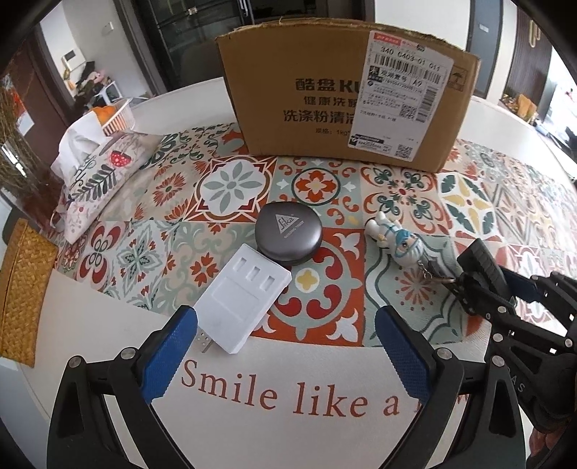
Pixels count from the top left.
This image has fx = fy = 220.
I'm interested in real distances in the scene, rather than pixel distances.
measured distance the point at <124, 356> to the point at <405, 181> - 27 centimeters
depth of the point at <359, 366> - 14 centimeters
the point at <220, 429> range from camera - 12 centimeters
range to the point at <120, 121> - 34 centimeters
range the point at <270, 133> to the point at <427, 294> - 22 centimeters
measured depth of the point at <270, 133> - 22 centimeters
